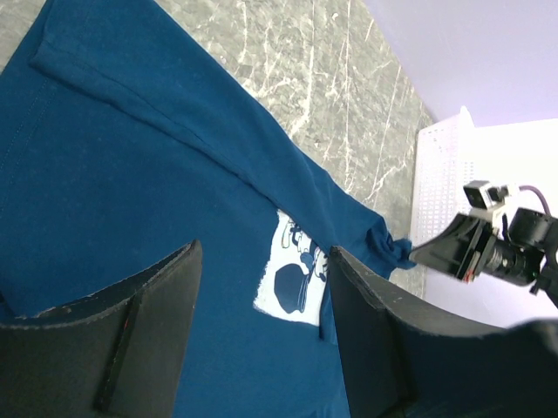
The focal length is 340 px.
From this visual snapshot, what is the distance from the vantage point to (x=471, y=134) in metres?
0.833

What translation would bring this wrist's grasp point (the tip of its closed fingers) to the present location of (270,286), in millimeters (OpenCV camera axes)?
(-2, 65, 230)

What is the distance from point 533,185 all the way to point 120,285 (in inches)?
39.60

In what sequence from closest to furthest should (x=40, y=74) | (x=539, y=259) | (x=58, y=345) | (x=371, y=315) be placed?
(x=58, y=345), (x=371, y=315), (x=40, y=74), (x=539, y=259)

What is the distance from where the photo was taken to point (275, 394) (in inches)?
15.00

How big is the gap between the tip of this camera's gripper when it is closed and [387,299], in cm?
7.1

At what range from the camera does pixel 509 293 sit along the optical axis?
32.04 inches

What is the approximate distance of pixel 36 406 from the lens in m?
0.055

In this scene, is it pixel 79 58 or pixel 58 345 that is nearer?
pixel 58 345

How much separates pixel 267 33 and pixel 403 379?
0.389 m

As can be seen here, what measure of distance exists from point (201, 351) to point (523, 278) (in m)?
0.499

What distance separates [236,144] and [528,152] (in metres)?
0.860

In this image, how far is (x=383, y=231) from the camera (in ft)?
1.858

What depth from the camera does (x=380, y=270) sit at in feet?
1.916

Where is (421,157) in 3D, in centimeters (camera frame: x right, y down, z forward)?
(33.2, -12.5, 78.5)

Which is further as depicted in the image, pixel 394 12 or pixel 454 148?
pixel 454 148

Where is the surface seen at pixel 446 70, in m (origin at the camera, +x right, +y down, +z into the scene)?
(0.362, -0.303, 0.723)

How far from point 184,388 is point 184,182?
0.175m

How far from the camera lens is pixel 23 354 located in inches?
1.92

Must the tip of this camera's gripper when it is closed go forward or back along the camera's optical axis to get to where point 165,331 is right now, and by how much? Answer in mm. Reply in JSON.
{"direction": "back", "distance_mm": 45}

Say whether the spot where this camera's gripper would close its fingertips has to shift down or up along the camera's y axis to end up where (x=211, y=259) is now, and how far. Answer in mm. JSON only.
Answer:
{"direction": "down", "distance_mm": 27}

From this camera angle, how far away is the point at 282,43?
0.396m

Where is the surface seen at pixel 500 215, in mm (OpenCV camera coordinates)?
(338, 6, 514)

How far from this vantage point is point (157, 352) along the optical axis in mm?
98

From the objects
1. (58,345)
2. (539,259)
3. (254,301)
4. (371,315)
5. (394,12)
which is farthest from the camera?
(394,12)

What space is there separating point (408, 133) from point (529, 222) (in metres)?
0.326
